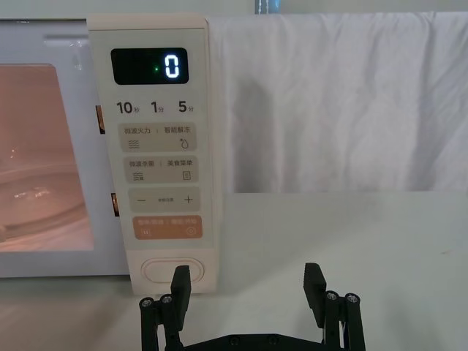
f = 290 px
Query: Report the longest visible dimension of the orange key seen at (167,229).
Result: 0.059 meters.
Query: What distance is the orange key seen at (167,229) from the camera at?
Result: 0.249 meters.
